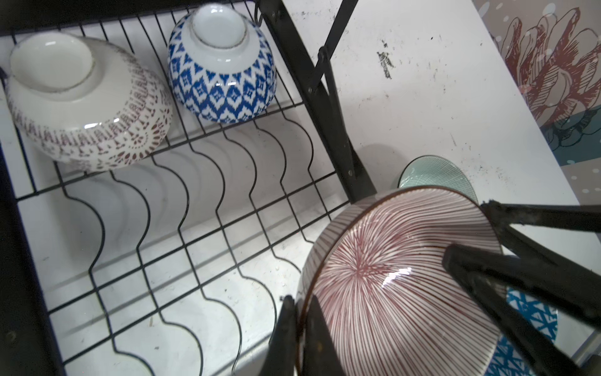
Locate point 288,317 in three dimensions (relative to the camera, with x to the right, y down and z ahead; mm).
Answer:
(-4, 46, 78)

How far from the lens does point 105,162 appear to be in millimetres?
180

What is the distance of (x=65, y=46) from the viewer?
0.15 meters

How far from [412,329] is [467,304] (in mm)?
34

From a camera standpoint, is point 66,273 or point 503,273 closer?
point 503,273

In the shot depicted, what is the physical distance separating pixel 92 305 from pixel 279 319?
211mm

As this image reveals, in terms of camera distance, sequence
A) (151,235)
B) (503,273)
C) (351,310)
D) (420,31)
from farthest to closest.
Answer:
(420,31) → (151,235) → (351,310) → (503,273)

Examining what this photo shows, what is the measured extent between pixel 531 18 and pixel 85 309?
810 mm

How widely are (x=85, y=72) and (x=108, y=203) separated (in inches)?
4.30

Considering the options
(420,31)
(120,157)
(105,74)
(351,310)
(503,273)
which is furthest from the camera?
(420,31)

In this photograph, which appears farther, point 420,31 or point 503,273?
point 420,31

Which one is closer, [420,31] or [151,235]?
[151,235]

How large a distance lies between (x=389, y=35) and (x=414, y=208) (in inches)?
14.05

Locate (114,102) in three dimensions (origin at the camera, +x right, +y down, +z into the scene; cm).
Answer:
(-14.5, -5.9, 16.6)

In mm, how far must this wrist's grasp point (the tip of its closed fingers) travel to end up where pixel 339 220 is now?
40

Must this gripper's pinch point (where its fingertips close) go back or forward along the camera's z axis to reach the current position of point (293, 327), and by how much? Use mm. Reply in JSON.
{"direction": "back", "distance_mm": 20}

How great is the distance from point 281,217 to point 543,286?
0.632 ft

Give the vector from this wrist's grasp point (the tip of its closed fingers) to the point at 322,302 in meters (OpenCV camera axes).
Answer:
(0.014, 0.013, 0.027)

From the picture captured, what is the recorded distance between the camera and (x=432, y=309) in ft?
0.43

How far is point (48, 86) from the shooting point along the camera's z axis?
0.14m

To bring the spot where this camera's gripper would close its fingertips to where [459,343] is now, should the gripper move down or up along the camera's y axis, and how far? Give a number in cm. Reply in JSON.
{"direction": "down", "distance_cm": 3.3}

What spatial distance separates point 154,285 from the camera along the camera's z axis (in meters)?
0.20

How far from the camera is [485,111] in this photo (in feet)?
1.24

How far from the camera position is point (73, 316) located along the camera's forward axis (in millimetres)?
181

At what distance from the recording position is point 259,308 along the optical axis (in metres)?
0.21

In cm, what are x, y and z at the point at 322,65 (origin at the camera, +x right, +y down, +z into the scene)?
(2.1, -10.1, 19.3)

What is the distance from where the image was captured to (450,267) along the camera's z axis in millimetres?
108
